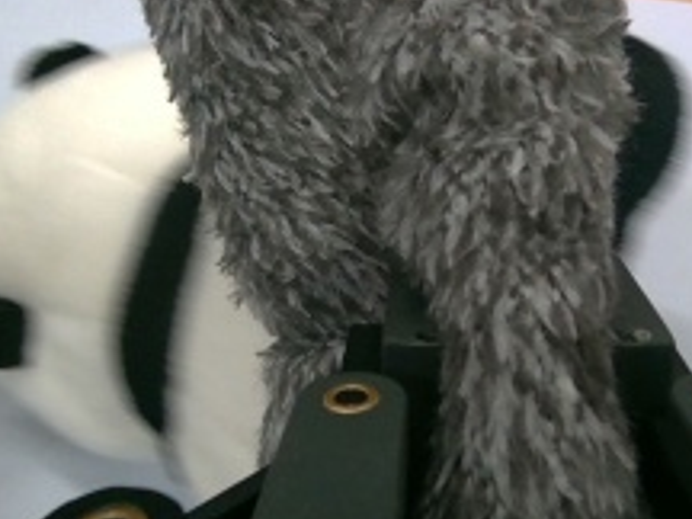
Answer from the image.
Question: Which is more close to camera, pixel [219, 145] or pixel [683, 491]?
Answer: pixel [683, 491]

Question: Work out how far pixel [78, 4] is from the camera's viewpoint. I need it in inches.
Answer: around 20.0 in

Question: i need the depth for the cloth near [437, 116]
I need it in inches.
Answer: around 3.1 in

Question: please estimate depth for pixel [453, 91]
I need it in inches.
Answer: around 3.0 in

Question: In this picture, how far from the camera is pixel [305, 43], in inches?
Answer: around 3.5 in

